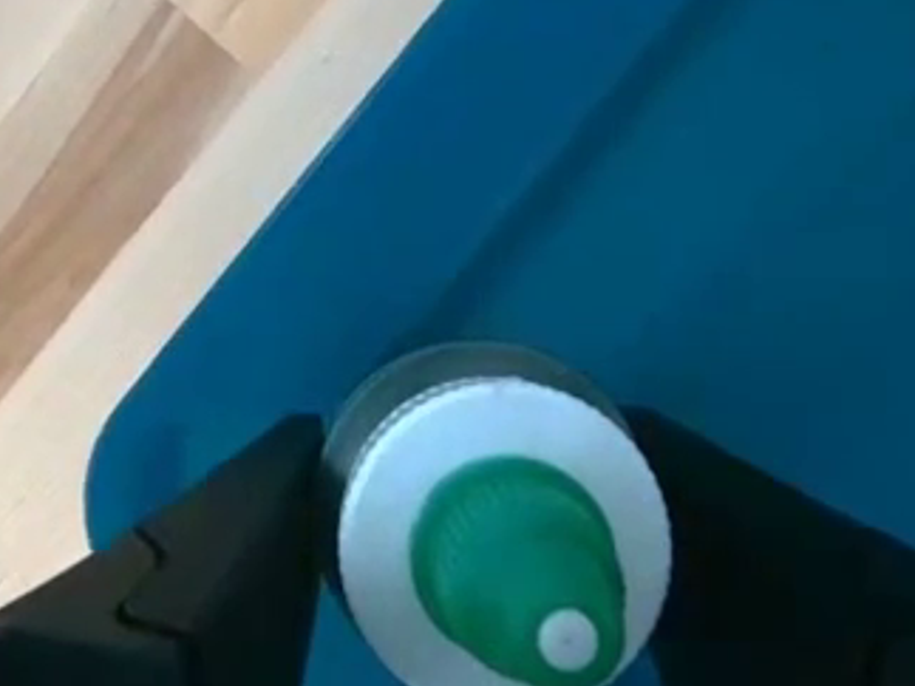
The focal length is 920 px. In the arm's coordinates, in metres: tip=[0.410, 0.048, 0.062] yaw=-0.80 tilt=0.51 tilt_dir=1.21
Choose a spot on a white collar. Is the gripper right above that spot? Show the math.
White collar: pixel (389, 602)
Where the gripper would land: (479, 458)
Gap right in the image ≈ -0.005 m
Gap up in the image ≈ -0.012 m
Image right, in the arm's axes = (cos(yaw), sin(yaw)) = (cos(-0.80), sin(-0.80)) = (0.697, -0.717)
Image up, in the arm's axes = (-sin(yaw), cos(yaw)) = (0.717, 0.697)
Move = gap right * image right + gap up * image up = -0.005 * (0.697, -0.717) + (-0.012) * (0.717, 0.697) = (-0.012, -0.005) m
Target = tip + move = (0.410, 0.048) + (-0.012, -0.005) = (0.398, 0.043) m
Distance to move = sqrt((-0.012)^2 + (-0.005)^2) = 0.013 m
Lined up (within 0.02 m)? 0.013 < 0.02, so yes
